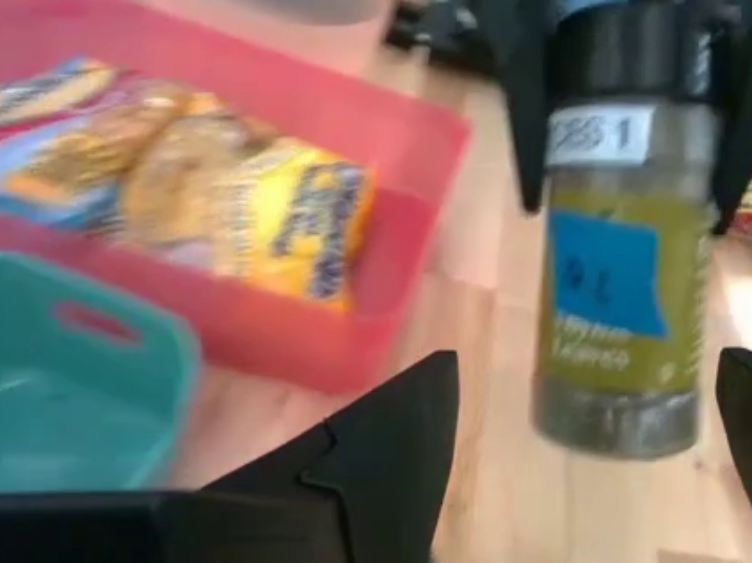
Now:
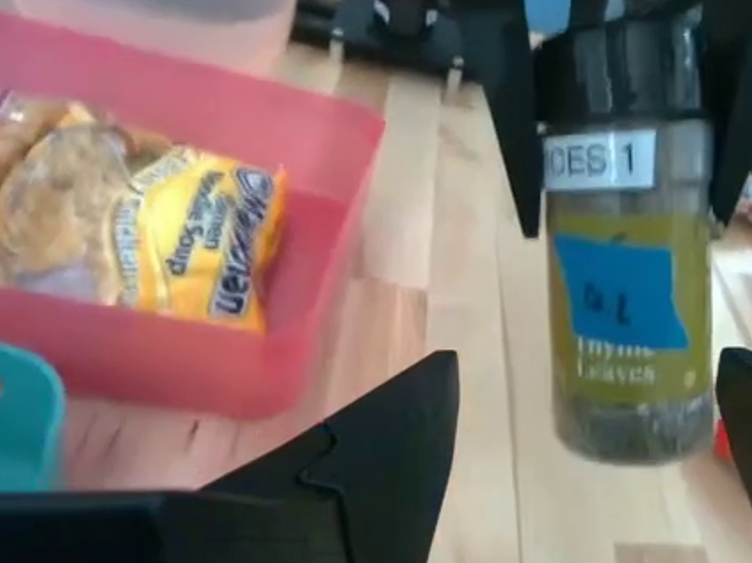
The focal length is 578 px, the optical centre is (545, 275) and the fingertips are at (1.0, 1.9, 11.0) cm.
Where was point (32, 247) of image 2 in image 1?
[164, 220]
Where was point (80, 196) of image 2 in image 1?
[204, 177]
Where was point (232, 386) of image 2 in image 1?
[324, 362]
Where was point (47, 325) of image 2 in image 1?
[176, 292]
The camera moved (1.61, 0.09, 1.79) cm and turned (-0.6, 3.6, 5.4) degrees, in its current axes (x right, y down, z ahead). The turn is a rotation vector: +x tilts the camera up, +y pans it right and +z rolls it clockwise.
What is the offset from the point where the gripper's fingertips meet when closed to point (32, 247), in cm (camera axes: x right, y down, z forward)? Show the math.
Match in image 1: (164, 220)
Lens distortion: small
Corrected for the turn = (164, 220) rotated by (0.6, -3.6, -5.4) degrees = (105, 251)
Shift in x = 105 - 32 = 73 px
Pixels from centre = 105 - 545 = -440 px
Depth = (focal length * move right - pixels from centre * move ahead) / shift = (578 * 1.61 - (-440) * 1.79) / 73 = (930.58 - (-787.6)) / 73 = 1718.18 / 73 = 23.5 cm
Right of the camera: about -21.2 cm
Down from the camera: about -1.2 cm
Offset = (right, down, depth) - fingertips = (-21.2, -1.2, 23.5) - (1.0, 1.9, 11.0) = (-22.2, -3.1, 12.5) cm
If I closed now, would that point be between the fingertips? no
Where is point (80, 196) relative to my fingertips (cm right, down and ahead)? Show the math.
Match in image 1: (204, 177)
Lens distortion: small
Corrected for the turn = (204, 177) rotated by (0.6, -3.6, -5.4) degrees = (144, 202)
Shift in x = 144 - 80 = 64 px
Pixels from centre = 144 - 545 = -401 px
Depth = (focal length * move right - pixels from centre * move ahead) / shift = (578 * 1.61 - (-401) * 1.79) / 64 = (930.58 - (-717.79)) / 64 = 1648.37 / 64 = 25.8 cm
Right of the camera: about -21.1 cm
Down from the camera: about -3.6 cm
Offset = (right, down, depth) - fingertips = (-21.1, -3.6, 25.8) - (1.0, 1.9, 11.0) = (-22.1, -5.5, 14.8) cm
If I closed now, would that point be between the fingertips? no
